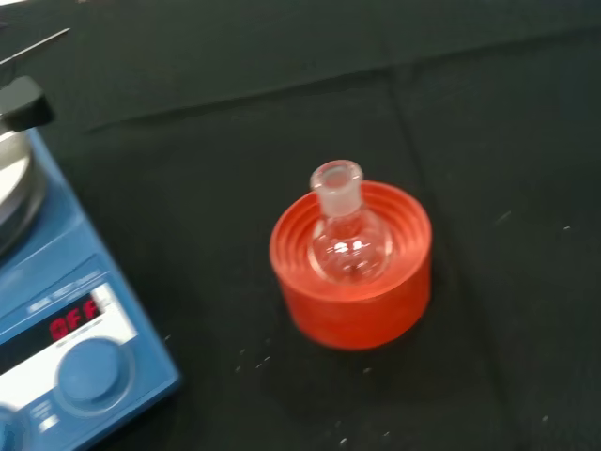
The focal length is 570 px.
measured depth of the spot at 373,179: 17.3 inches.
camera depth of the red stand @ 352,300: 12.2 inches.
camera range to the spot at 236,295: 15.2 inches.
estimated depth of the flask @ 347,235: 13.0 inches.
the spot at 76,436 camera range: 12.0 inches.
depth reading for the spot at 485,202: 16.0 inches.
